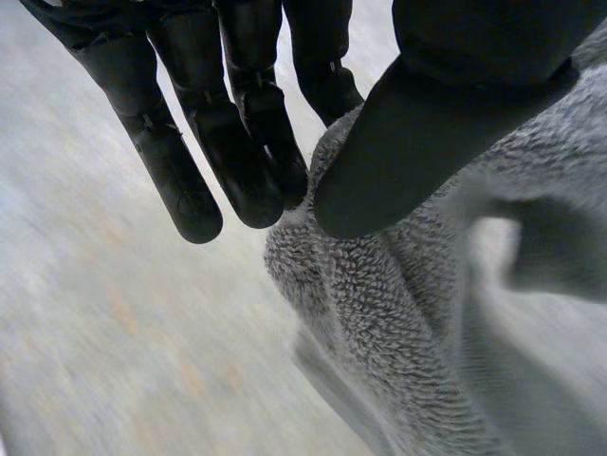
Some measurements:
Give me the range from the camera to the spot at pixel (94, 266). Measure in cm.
63.1 cm
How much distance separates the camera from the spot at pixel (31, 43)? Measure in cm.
75.6 cm
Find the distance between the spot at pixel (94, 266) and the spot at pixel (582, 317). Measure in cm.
81.4 cm
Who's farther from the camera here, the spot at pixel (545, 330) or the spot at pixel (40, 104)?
the spot at pixel (40, 104)
